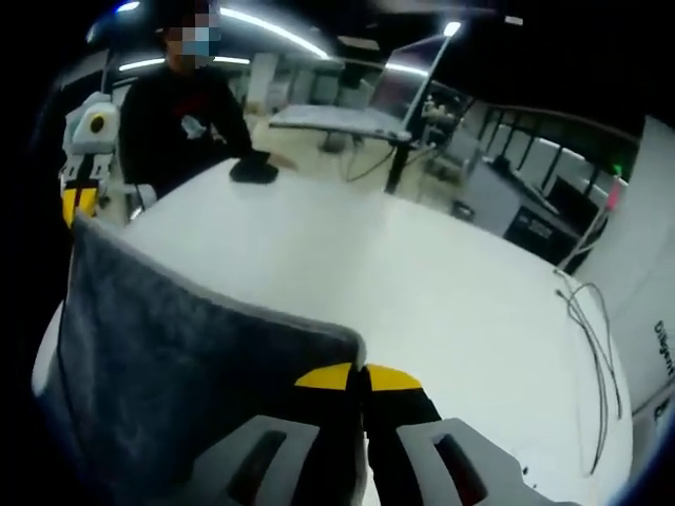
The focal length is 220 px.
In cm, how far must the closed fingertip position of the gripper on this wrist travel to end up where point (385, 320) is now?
9.3

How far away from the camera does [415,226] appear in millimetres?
377

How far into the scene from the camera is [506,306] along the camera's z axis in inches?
10.89

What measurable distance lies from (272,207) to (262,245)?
94mm

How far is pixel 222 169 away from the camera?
401mm

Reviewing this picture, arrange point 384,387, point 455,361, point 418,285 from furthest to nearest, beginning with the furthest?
point 418,285 → point 455,361 → point 384,387

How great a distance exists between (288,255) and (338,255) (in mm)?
60

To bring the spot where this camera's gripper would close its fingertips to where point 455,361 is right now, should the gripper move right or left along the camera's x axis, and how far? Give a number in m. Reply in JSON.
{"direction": "right", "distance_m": 0.095}

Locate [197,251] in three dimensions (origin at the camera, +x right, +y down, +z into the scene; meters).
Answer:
(-0.184, -0.014, 0.223)

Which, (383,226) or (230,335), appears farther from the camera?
(383,226)

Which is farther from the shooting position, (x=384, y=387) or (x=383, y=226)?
(x=383, y=226)

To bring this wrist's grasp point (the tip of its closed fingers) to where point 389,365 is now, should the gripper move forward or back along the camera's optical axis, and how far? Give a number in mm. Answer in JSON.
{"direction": "forward", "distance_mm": 54}

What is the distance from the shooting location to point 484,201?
1973 mm

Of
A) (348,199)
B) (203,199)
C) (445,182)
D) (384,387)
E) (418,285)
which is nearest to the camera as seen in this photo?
(384,387)

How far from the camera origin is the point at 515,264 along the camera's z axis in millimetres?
385

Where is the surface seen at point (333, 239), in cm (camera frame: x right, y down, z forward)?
(-2.3, -3.0, 29.6)

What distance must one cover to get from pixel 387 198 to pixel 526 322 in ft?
1.134

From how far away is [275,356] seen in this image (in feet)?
0.481

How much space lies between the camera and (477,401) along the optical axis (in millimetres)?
163

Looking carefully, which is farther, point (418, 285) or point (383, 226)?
point (383, 226)

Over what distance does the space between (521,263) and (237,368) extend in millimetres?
539

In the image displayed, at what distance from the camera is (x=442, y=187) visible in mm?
2790

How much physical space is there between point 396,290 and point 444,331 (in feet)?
0.240

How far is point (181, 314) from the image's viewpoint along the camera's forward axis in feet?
0.515

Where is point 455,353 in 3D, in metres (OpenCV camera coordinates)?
(0.108, 0.095, 0.202)

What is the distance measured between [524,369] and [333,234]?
0.317 metres

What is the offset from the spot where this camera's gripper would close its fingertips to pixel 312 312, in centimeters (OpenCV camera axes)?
(-4.7, -0.8, 7.8)
